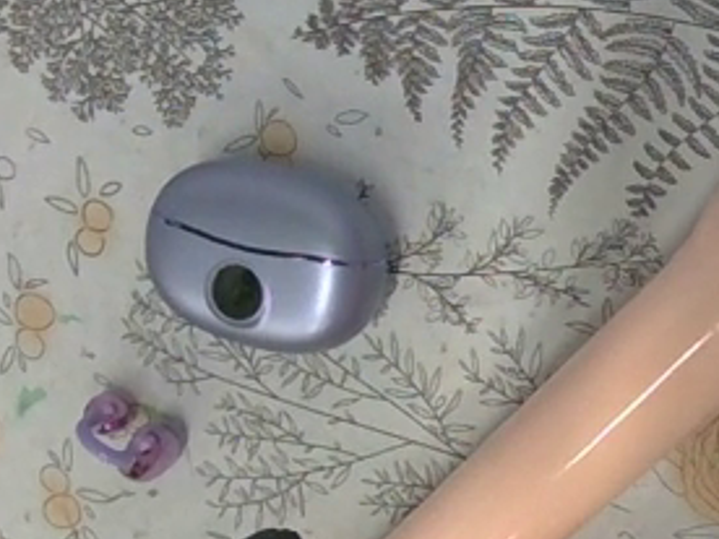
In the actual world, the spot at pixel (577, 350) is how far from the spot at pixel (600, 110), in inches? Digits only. 2.5
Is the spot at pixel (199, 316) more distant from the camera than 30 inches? No.
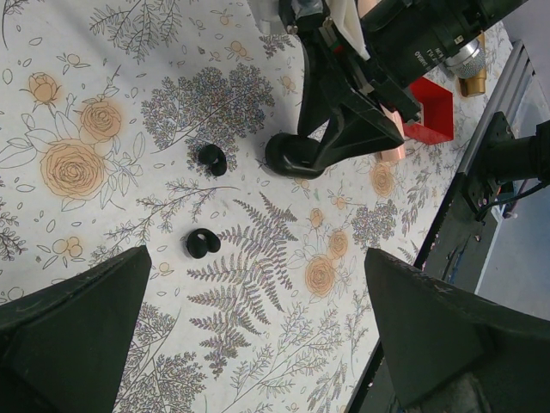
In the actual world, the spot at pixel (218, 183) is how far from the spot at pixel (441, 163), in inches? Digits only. 13.9
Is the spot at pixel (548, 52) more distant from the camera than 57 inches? No.
